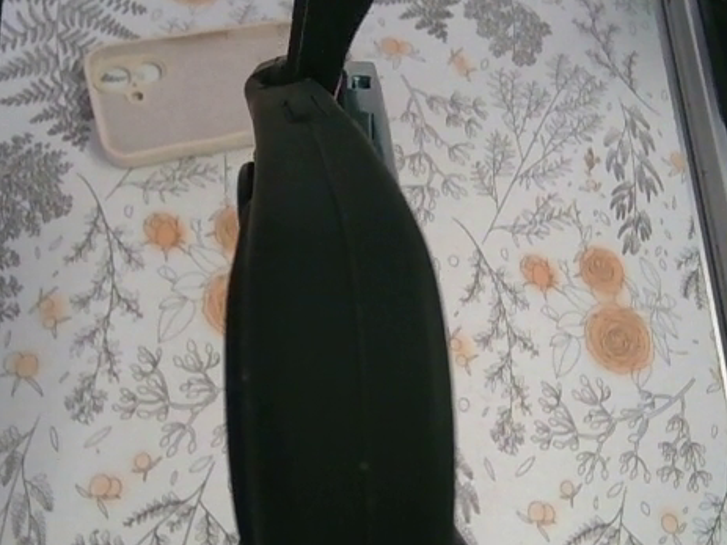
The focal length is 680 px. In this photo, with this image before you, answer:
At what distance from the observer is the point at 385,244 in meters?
0.06

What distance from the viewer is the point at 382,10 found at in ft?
1.43

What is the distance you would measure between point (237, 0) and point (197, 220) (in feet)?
0.50

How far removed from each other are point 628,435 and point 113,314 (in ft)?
0.88

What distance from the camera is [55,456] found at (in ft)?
0.96

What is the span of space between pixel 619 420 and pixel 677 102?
0.23 metres

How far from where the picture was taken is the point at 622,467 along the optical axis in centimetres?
34.6

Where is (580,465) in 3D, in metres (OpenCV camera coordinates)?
(0.108, 0.097, 0.342)

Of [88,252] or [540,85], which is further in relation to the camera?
[540,85]

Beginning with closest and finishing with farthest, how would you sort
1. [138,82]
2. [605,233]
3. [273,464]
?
1. [273,464]
2. [138,82]
3. [605,233]

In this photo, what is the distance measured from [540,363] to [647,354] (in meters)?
0.06

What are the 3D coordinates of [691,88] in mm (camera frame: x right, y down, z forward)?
(219, -123, 462)

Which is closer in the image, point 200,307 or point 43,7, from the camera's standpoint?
point 200,307

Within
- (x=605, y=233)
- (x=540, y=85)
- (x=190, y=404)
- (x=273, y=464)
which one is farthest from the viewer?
(x=540, y=85)

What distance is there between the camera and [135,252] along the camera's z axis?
338mm

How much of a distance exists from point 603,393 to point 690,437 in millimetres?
51

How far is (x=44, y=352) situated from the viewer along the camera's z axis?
0.31 m

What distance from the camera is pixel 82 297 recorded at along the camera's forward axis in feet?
1.06

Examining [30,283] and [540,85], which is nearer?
[30,283]

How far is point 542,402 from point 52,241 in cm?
26.1

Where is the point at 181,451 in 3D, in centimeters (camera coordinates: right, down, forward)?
(-8.3, 8.2, 30.6)

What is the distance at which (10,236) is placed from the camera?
1.077 ft

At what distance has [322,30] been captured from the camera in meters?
0.11
